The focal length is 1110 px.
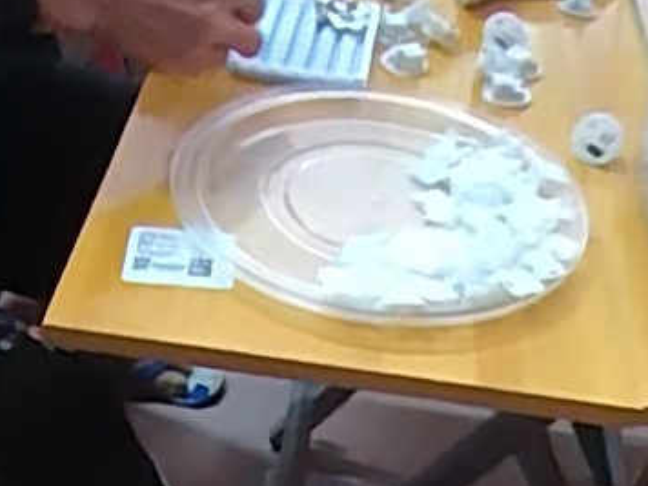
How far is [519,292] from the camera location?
589 millimetres

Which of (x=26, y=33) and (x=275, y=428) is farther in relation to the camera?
(x=275, y=428)

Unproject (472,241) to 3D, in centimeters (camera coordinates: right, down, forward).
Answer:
(8.2, -0.1, 61.8)

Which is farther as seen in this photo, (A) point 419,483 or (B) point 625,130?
(A) point 419,483

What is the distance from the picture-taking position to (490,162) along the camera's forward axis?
694 millimetres

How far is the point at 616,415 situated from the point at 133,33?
34.8cm

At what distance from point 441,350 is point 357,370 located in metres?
0.045

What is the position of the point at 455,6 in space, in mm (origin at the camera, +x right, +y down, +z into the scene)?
(107, -192, 908)

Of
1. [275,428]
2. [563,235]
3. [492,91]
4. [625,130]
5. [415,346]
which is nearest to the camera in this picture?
[415,346]

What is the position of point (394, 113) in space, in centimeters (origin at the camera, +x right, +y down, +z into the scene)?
(4.6, -8.6, 73.8)

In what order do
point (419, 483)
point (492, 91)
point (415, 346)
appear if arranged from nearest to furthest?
point (415, 346) < point (492, 91) < point (419, 483)

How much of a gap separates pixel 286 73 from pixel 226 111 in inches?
2.79

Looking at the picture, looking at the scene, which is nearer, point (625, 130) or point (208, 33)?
point (208, 33)

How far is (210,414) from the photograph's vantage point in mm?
1204

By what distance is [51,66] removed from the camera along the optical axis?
63.7cm

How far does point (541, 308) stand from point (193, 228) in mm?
193

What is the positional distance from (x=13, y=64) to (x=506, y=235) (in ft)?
0.972

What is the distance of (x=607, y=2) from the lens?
3.127 ft

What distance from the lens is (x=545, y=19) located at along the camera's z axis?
0.931m

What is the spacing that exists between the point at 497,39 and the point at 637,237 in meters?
0.214

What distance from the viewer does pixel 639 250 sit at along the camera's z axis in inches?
26.60

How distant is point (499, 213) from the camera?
63.9cm

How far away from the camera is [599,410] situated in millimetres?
554
